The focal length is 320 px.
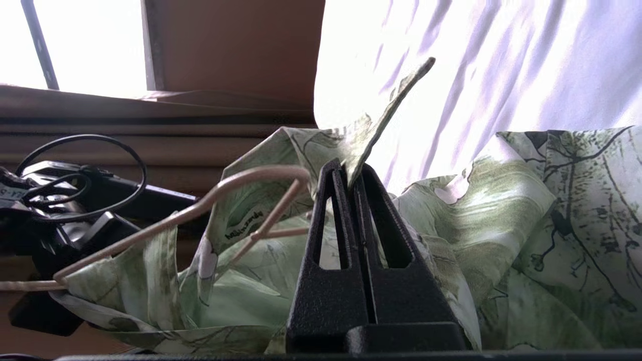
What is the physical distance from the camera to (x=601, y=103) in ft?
0.628

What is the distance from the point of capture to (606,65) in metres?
0.189

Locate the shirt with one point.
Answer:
(386, 110)

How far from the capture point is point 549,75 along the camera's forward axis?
223 millimetres

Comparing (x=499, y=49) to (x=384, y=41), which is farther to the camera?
(x=384, y=41)

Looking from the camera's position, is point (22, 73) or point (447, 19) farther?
point (22, 73)

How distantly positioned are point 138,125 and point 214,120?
12.19 inches

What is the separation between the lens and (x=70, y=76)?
54.51 inches

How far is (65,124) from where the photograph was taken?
128.2 cm

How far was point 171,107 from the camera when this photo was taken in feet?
4.358

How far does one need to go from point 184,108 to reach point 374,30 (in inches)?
42.74

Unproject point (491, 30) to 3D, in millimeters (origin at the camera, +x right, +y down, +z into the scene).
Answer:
(142, -127, 270)

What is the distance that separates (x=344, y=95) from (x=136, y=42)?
122.8 centimetres

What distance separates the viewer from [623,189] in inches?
6.47

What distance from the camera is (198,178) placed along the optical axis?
4.505ft

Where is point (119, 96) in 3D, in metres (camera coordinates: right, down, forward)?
(-0.824, -0.341, 1.293)

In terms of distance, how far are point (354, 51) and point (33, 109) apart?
1.352 m

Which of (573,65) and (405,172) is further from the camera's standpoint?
(405,172)
